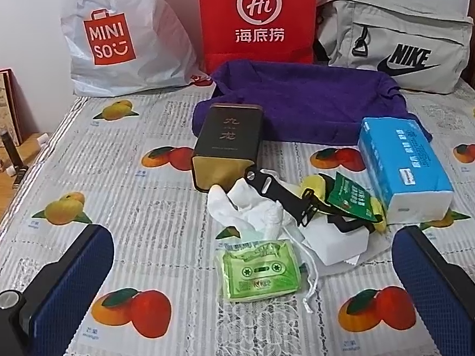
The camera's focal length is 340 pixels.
If I put my fingers on the left side of the black strap at (287,198), from the camera's view, are they between the black strap at (287,198) and the blue tissue pack at (403,168)?

no

If I poke the left side of the blue tissue pack at (403,168), as seen in the image, does it move closer to the light green wipes pack at (259,274)?

no

Is the white pouch at (338,241) lost if only the left half of the frame is kept?

yes

If the robot shifts sideways to the camera's left, does it go toward or away from the white Miniso bag at (121,16)?

toward

Trimming the image from the top edge downward, which of the light green wipes pack at (259,274) or the grey Nike pouch at (401,43) stays visible longer?

the light green wipes pack

Calling sorted(objects, key=lambda o: o.y) on pixel coordinates with y pointing down, which is first, the blue tissue pack at (403,168) or the grey Nike pouch at (401,43)?

the grey Nike pouch

